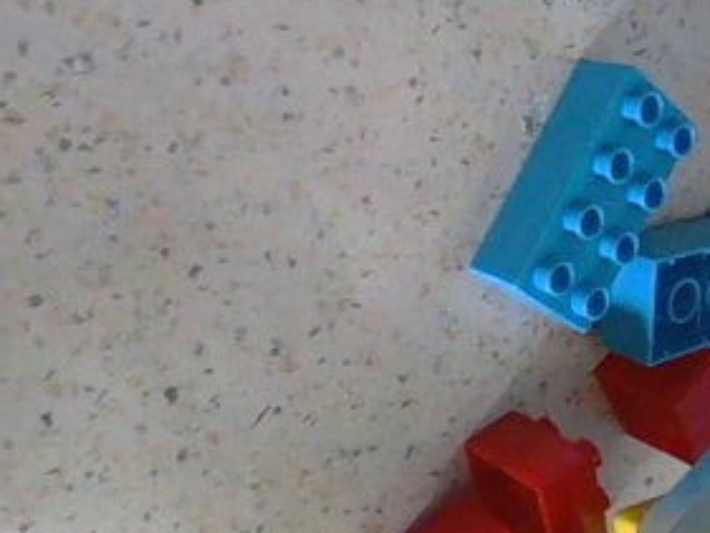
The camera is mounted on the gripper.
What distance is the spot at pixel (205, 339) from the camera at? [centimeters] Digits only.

22.3

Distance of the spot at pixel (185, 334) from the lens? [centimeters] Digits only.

22.0

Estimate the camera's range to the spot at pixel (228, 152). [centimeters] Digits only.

21.4

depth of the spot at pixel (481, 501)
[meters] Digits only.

0.275

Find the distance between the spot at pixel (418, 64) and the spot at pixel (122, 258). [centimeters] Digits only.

8.3

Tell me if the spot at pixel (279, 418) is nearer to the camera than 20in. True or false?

true

